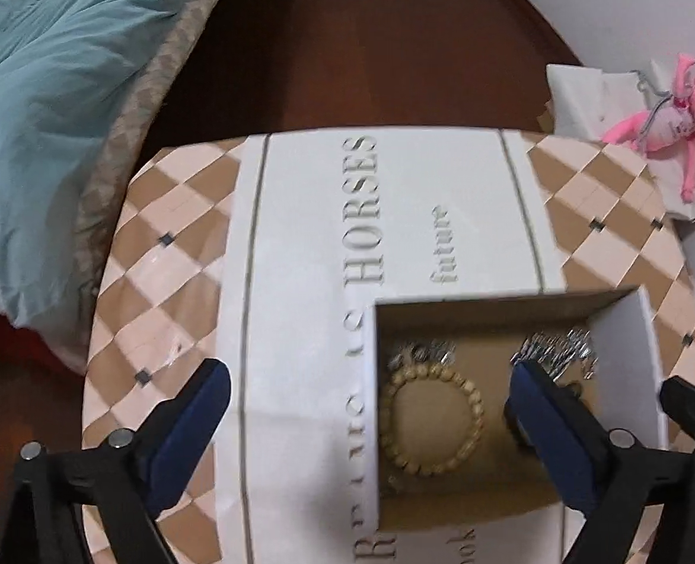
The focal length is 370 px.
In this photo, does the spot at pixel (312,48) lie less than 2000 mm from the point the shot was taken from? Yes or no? Yes.
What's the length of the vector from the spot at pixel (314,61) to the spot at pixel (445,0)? 724 mm.
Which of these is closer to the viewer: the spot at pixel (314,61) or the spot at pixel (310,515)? The spot at pixel (310,515).
